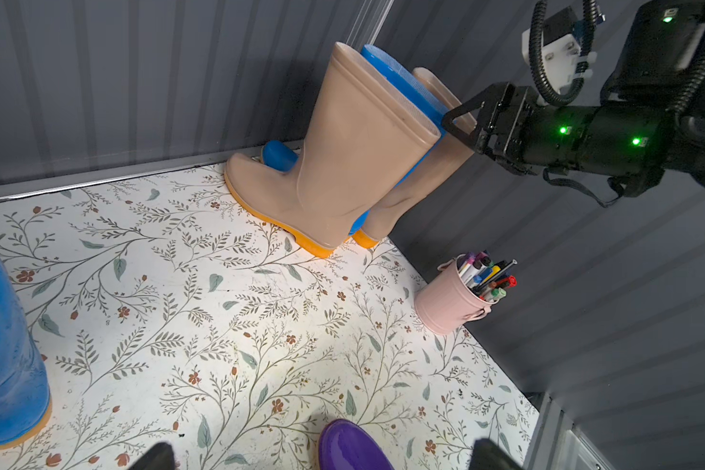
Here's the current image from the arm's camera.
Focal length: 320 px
1. Is the gripper located right or left of the beige boot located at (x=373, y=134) in the camera view?
left
2. Would the gripper fingertips undershoot the beige boot given a forward move of 70 cm? Write 1 for yes and 0 for no.
0
